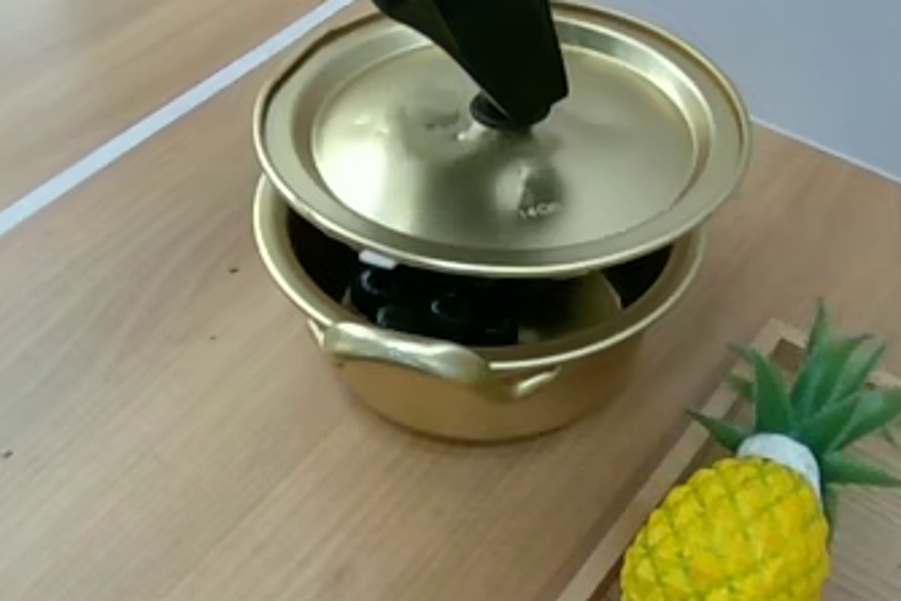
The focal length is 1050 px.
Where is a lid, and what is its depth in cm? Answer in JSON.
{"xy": [373, 152], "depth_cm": 35.2}
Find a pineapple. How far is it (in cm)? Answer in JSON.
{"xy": [729, 564], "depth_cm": 29.8}
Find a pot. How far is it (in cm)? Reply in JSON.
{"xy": [519, 402], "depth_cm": 37.2}
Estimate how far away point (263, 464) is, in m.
0.393
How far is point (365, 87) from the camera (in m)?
0.374
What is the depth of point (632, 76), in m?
0.395
